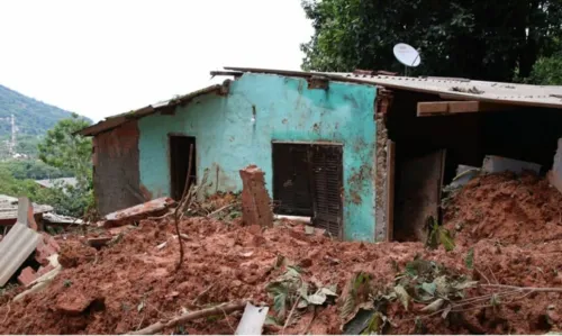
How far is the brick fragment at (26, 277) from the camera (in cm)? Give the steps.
Edge pixels: (32, 268), (20, 283)
True size ~ 17.5 cm
Apparent size = sqrt((32 - 20)**2 + (283 - 268)**2) = 19 px
Focal length ~ 570 px
Distance from the camera = focal length * true size / apparent size = 570 * 17.5 / 19 = 525.0 cm
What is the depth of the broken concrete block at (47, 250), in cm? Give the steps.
Edge pixels: (44, 232), (44, 264)
True size ~ 33.3 cm
Apparent size = 264 - 232 = 32 px
Distance from the camera = focal length * true size / apparent size = 570 * 33.3 / 32 = 593.2 cm
